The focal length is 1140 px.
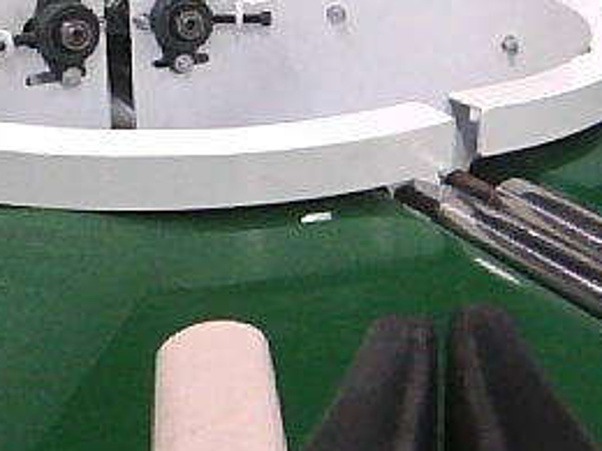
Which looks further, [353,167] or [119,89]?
[119,89]

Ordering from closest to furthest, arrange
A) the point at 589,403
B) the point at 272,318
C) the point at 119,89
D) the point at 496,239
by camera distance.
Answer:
the point at 589,403
the point at 272,318
the point at 496,239
the point at 119,89

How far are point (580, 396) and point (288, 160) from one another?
0.227 metres

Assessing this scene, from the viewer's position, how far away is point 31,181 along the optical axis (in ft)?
2.068

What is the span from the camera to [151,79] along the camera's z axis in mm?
1156

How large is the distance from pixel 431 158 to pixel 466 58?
0.449 m

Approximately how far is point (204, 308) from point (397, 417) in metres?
0.453

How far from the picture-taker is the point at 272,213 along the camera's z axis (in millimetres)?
638

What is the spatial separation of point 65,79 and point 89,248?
535mm

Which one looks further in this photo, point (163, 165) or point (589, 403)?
point (163, 165)

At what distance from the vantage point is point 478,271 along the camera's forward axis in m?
0.578

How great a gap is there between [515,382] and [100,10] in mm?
1041

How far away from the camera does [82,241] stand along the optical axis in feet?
1.989

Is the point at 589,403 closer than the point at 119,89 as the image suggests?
Yes

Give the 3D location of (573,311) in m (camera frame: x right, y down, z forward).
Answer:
(0.129, 0.041, 0.540)

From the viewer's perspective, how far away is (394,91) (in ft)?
3.749

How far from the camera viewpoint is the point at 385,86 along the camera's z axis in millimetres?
1148

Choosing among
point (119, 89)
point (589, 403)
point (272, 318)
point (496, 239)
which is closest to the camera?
point (589, 403)

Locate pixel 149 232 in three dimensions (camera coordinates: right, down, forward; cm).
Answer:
(-7.8, 0.3, 61.4)

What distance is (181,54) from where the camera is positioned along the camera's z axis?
3.791 feet

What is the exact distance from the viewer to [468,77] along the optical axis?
1094mm

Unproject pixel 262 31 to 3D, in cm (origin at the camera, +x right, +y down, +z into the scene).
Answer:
(-4.0, -19.9, 116.5)

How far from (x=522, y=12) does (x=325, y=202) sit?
457mm
